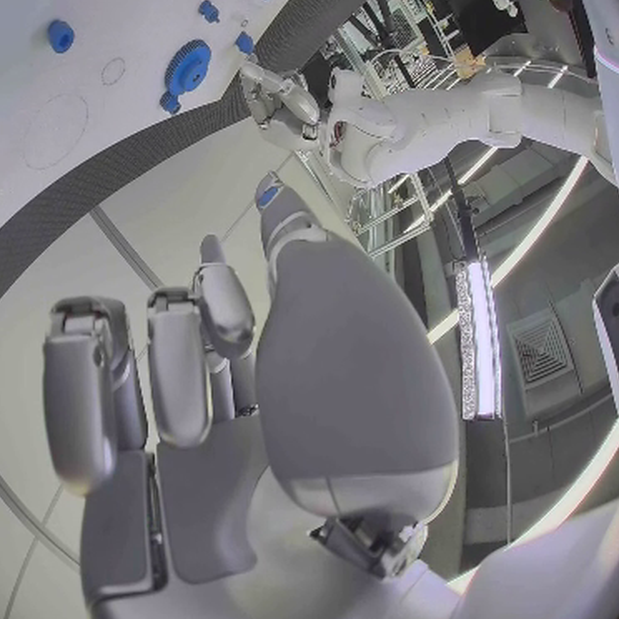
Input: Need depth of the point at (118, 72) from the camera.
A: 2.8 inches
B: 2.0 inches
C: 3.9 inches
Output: C: 3.9 inches
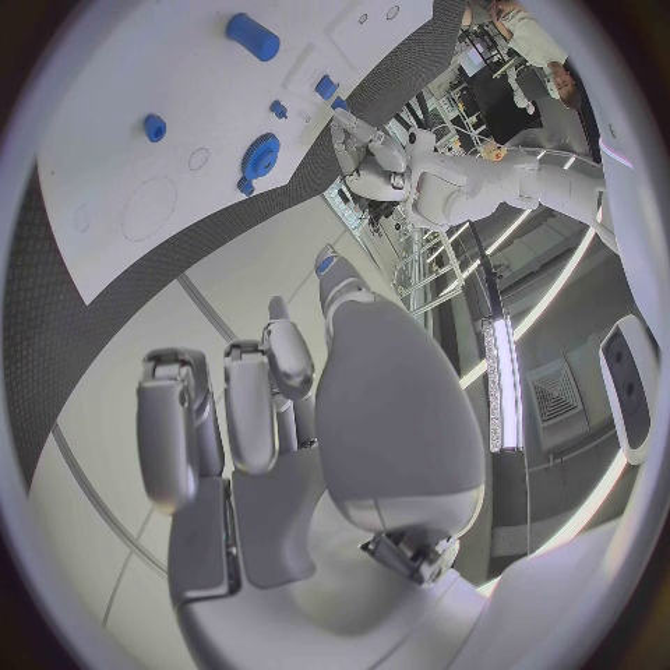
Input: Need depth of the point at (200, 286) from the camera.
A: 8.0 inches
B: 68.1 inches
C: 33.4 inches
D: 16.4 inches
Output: C: 33.4 inches
